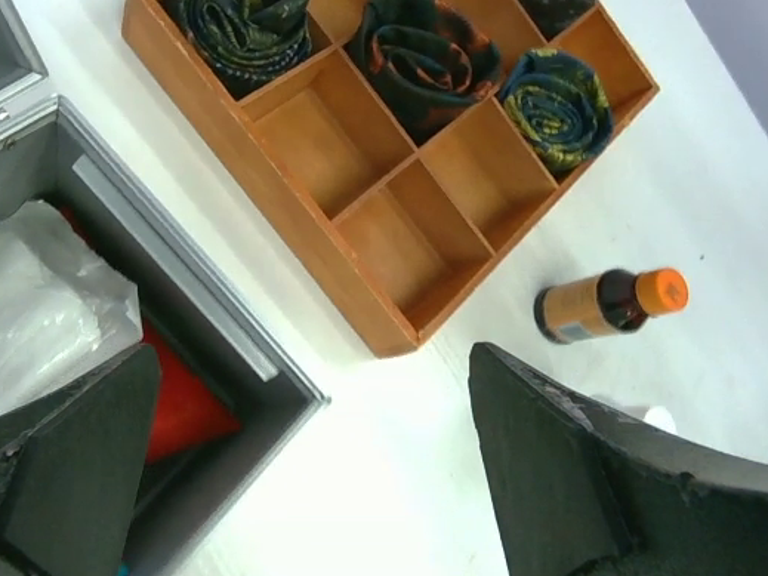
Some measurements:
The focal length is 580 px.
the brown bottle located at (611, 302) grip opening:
4.1 cm.
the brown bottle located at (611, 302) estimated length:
10.4 cm.
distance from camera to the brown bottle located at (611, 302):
37.6 cm.
